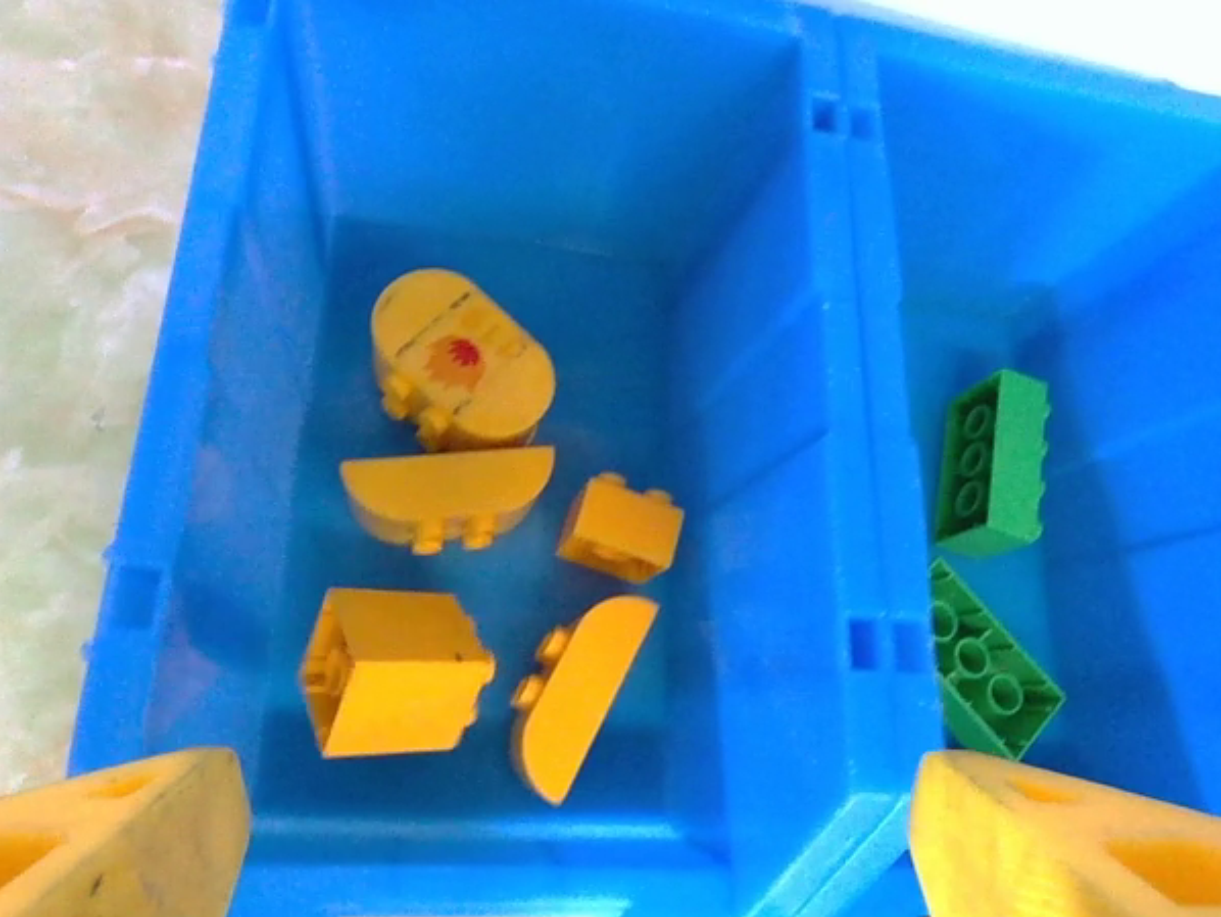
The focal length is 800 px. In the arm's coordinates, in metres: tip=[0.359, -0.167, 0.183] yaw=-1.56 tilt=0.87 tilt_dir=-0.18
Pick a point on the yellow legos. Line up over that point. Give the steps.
Yellow legos: at (468, 368)
Where the gripper would land: (457, 754)
Error right in the image: about -0.007 m
Error up in the image: about 0.113 m
Image right, in the arm's axes = (cos(yaw), sin(yaw)) = (cos(-1.56), sin(-1.56)) = (0.011, -1.000)
Image up, in the arm's axes = (-sin(yaw), cos(yaw)) = (1.000, 0.011)
Move = error right * image right + error up * image up = -0.007 * (0.011, -1.000) + 0.113 * (1.000, 0.011) = (0.113, 0.008) m
New position = tip + move = (0.359, -0.167) + (0.113, 0.008) = (0.472, -0.159) m
Length of the move = sqrt(0.113^2 + 0.008^2) = 0.113 m
Lined up already (within 0.02 m)? 0.113 >= 0.02, so no
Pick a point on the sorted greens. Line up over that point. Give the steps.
Sorted greens: at (991, 460)
Where the gripper would land: (457, 754)
Error right in the image: about 0.181 m
Error up in the image: about 0.104 m
Image right, in the arm's axes = (cos(yaw), sin(yaw)) = (cos(-1.56), sin(-1.56)) = (0.011, -1.000)
Image up, in the arm's axes = (-sin(yaw), cos(yaw)) = (1.000, 0.011)
Move = error right * image right + error up * image up = 0.181 * (0.011, -1.000) + 0.104 * (1.000, 0.011) = (0.106, -0.180) m
New position = tip + move = (0.359, -0.167) + (0.106, -0.180) = (0.465, -0.347) m
Length of the move = sqrt(0.106^2 + (-0.180)^2) = 0.209 m
Lined up already (within 0.02 m)? 0.209 >= 0.02, so no
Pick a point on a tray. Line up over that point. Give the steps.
Tray: at (223, 409)
Where the gripper would land: (457, 754)
Error right in the image: about -0.062 m
Error up in the image: about 0.068 m
Image right, in the arm's axes = (cos(yaw), sin(yaw)) = (cos(-1.56), sin(-1.56)) = (0.011, -1.000)
Image up, in the arm's axes = (-sin(yaw), cos(yaw)) = (1.000, 0.011)
Move = error right * image right + error up * image up = -0.062 * (0.011, -1.000) + 0.068 * (1.000, 0.011) = (0.067, 0.063) m
New position = tip + move = (0.359, -0.167) + (0.067, 0.063) = (0.426, -0.104) m
Length of the move = sqrt(0.067^2 + 0.063^2) = 0.092 m
Lined up already (within 0.02 m)? 0.092 >= 0.02, so no
